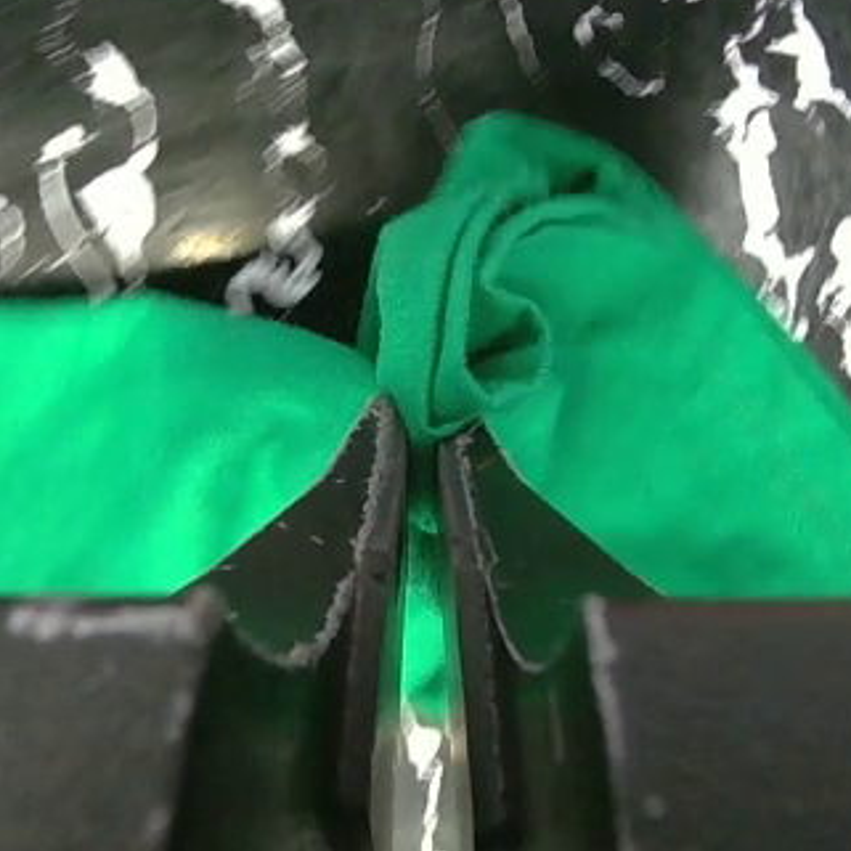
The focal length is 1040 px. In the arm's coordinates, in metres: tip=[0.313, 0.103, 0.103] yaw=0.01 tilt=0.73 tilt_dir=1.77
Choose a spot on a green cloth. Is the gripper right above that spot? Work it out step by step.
Green cloth: at (6, 449)
Where the gripper would land: (490, 311)
Gap right in the picture ≈ -0.117 m
Gap up in the picture ≈ -0.035 m
Picture right, in the arm's axes = (cos(yaw), sin(yaw)) = (cos(0.01), sin(0.01)) = (1.000, 0.010)
Picture up, in the arm's axes = (-sin(yaw), cos(yaw)) = (-0.010, 1.000)
Move = gap right × picture right + gap up × picture up = -0.117 × (1.000, 0.010) + (-0.035) × (-0.010, 1.000) = (-0.117, -0.036) m
Target = tip + move = (0.313, 0.103) + (-0.117, -0.036) = (0.196, 0.067) m
Distance to move = √((-0.117)² + (-0.036)²) = 0.122 m
Lined up (within 0.02 m)? 0.122 ≥ 0.02, so no
